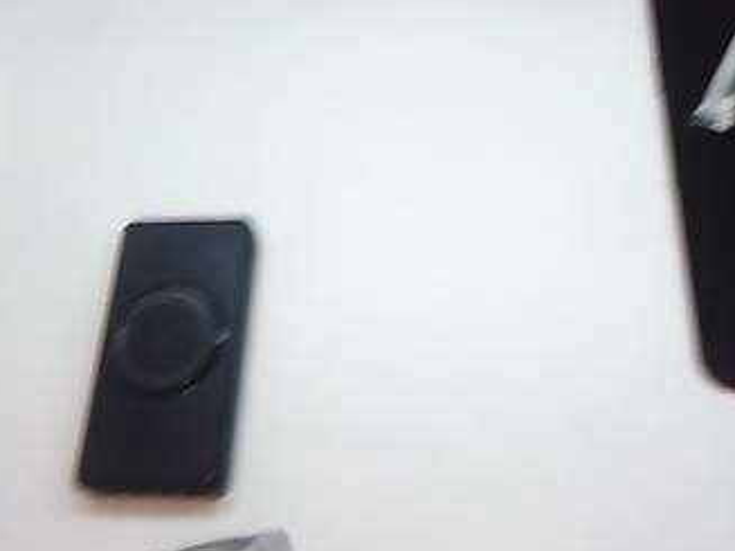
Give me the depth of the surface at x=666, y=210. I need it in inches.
20.1 inches
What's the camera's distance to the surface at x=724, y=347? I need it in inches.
18.5 inches
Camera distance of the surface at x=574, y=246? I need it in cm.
50.9 centimeters
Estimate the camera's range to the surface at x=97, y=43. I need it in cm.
62.1 centimeters
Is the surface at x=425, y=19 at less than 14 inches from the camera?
no
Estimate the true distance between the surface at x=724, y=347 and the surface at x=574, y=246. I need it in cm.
8.6 centimeters
